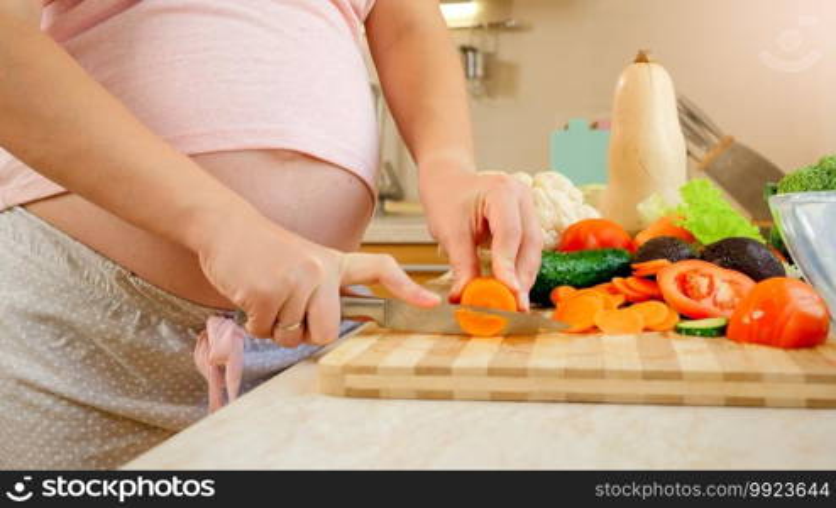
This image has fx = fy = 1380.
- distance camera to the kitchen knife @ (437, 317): 105.4 cm
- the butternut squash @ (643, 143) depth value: 156.2 cm
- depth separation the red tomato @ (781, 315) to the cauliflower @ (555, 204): 44.9 cm
